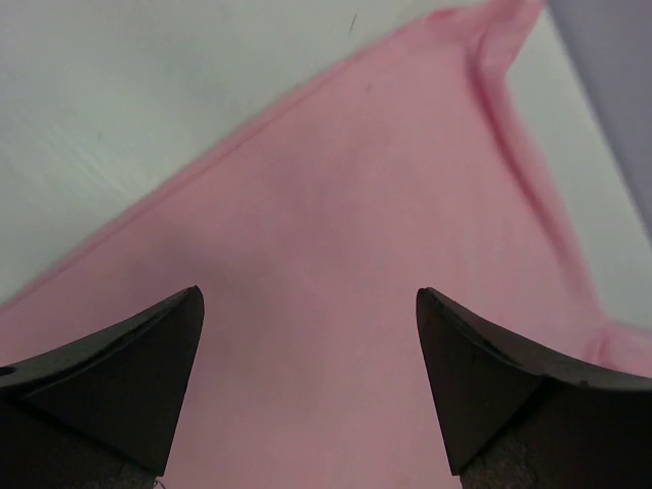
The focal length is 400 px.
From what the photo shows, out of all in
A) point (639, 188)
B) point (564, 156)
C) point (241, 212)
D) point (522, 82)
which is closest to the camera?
point (241, 212)

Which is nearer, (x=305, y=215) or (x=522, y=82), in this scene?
(x=305, y=215)

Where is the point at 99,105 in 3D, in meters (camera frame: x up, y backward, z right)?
(0.074, -0.204, -0.116)

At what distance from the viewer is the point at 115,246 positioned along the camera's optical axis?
212 mm

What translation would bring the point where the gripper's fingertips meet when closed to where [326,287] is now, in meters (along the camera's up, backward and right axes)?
(-0.010, -0.128, 0.007)

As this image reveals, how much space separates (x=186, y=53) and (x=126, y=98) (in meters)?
0.043

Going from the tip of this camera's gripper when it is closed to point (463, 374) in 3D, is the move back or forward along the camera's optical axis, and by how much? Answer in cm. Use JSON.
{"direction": "back", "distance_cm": 5.0}

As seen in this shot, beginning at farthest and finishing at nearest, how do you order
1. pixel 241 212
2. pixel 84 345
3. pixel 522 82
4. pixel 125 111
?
pixel 522 82
pixel 241 212
pixel 125 111
pixel 84 345

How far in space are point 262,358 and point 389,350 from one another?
0.104 m

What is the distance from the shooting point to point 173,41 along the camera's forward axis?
219 millimetres

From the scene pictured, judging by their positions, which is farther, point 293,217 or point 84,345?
point 293,217

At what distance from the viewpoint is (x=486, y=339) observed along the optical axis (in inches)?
3.64

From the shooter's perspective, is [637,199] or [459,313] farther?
[637,199]

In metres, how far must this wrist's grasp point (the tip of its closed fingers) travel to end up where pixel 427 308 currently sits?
0.043

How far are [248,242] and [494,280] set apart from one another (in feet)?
0.768

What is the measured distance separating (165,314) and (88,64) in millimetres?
160

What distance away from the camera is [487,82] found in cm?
33.8

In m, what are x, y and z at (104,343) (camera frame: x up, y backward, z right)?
(-0.022, -0.091, -0.050)

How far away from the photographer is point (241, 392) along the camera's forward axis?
253 mm

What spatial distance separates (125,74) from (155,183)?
5.8 centimetres

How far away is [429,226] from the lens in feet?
1.049

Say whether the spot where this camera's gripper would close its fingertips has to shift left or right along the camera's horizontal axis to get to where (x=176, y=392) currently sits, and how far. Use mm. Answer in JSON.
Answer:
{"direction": "left", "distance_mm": 40}

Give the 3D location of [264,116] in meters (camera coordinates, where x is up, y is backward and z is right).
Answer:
(0.082, -0.247, -0.037)

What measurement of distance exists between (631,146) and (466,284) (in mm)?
260

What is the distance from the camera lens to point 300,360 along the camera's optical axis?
0.890 feet

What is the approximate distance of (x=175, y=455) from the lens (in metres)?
0.235

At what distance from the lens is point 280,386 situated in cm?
26.6
